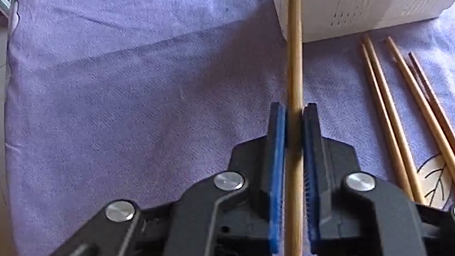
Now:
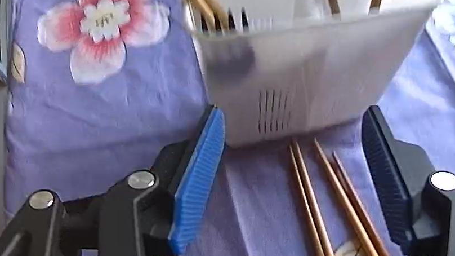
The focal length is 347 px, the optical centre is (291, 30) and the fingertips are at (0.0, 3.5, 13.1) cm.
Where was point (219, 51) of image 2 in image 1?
out of view
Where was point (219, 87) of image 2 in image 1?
out of view
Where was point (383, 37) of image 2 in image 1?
out of view
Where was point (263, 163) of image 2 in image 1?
[331, 64]
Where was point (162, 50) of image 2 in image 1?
out of view
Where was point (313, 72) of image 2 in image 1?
out of view
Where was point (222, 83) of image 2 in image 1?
out of view
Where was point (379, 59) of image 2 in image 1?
out of view
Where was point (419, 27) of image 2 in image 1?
out of view
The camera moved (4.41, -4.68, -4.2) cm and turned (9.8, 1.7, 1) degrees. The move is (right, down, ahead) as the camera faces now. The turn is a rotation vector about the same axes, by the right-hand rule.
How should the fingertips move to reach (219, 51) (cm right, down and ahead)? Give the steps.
Match in image 1: out of view, so can't triangulate
Depth ≈ 16.3 cm
Right of the camera = (x - centre x) · depth / focal length = (219 - 291) · 16.3 / 347 = -3.4 cm
Down from the camera = (y - centre y) · depth / focal length = (51 - 30) · 16.3 / 347 = 1.0 cm
Offset = (right, down, depth) - fingertips = (-3.4, 1.0, 16.3) - (0.0, 3.5, 13.1) = (-3.4, -2.5, 3.2) cm
Is that point where the fingertips would close? no
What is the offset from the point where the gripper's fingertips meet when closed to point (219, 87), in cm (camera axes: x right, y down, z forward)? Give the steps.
Match in image 1: out of view, so can't triangulate
Depth ≈ 19.0 cm
Right of the camera ≈ -4.1 cm
Down from the camera ≈ 3.2 cm
Offset = (right, down, depth) - fingertips = (-4.1, 3.2, 19.0) - (0.0, 3.5, 13.1) = (-4.1, -0.3, 5.9) cm
Is that point where the fingertips would close? no
